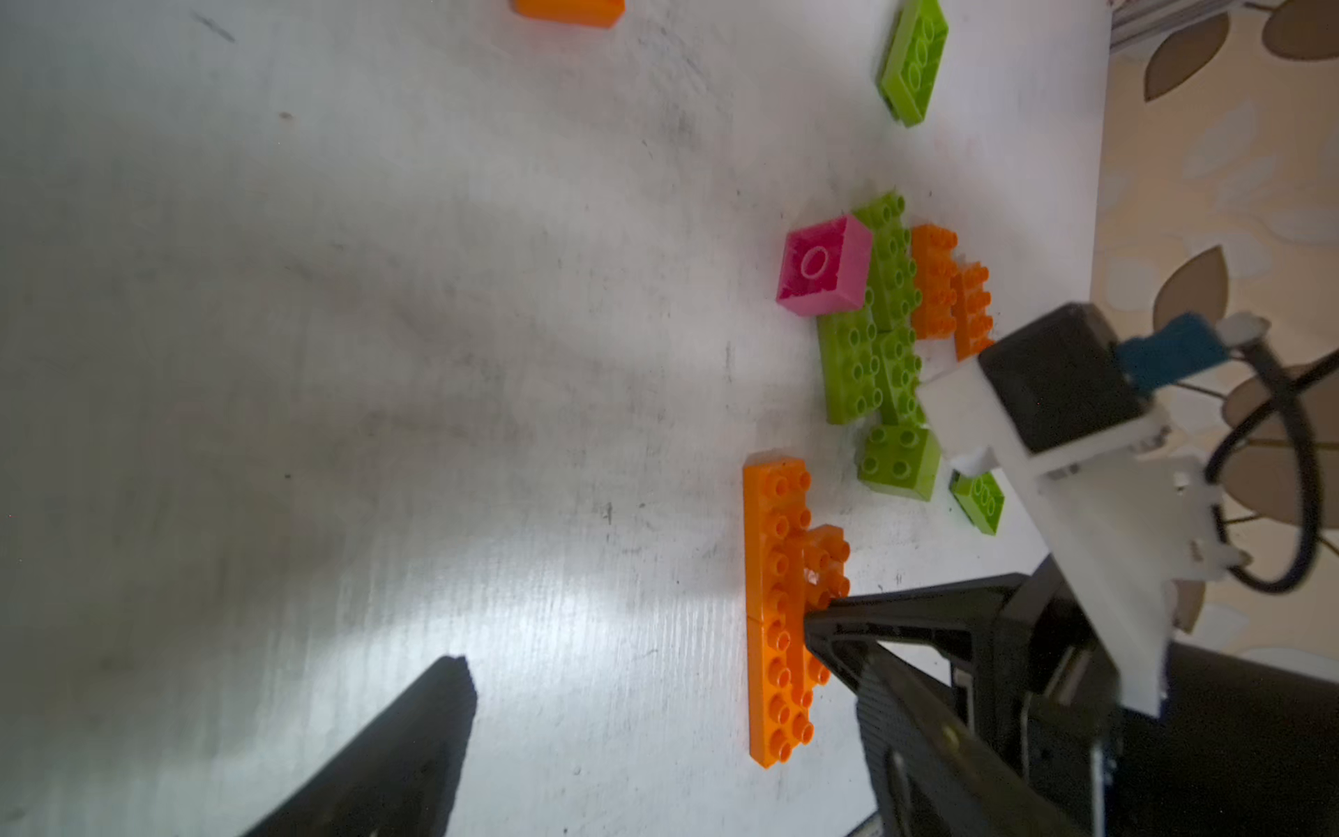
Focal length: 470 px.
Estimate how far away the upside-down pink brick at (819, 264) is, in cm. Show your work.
Physical size ~ 3.7 cm
Edge pixels: (783, 258), (868, 272)
Size in pixels = sqrt((868 - 783)**2 + (272 - 258)**2) = 86 px
Depth = focal length * physical size / size in pixels = 470 * 3.7 / 86 = 20.2 cm
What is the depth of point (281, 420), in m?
0.108
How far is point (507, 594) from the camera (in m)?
0.142
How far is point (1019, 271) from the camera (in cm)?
39.3
